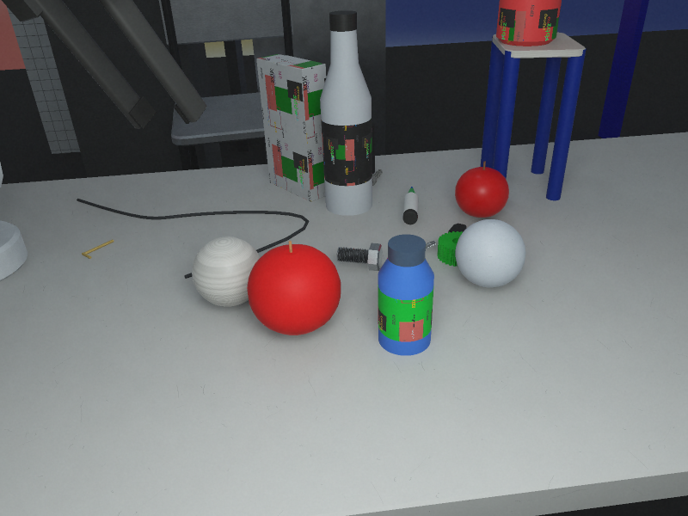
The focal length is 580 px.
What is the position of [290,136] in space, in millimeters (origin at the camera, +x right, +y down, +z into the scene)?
(-69, -155, 740)

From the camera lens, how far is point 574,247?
63.8cm

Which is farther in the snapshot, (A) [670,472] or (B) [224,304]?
(B) [224,304]

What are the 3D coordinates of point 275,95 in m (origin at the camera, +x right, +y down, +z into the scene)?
(-0.086, -0.205, 0.730)

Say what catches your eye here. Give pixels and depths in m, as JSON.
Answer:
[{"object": "bottle", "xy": [405, 297], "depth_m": 0.461}, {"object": "ball", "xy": [490, 253], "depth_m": 0.535}]

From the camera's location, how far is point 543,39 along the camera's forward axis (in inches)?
25.93

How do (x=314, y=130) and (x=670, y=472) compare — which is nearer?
(x=670, y=472)

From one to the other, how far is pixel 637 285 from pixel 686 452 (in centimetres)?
21.2

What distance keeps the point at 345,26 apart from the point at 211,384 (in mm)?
399

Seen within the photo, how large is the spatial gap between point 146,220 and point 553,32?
0.535 m

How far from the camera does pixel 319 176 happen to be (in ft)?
2.471

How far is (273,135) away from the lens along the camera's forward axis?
2.522ft

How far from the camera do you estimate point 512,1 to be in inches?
25.48

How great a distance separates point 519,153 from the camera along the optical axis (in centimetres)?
88.4

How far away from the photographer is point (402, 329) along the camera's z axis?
478mm

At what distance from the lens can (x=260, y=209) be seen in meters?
0.747

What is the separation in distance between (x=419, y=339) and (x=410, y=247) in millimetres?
83

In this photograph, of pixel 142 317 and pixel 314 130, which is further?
pixel 314 130
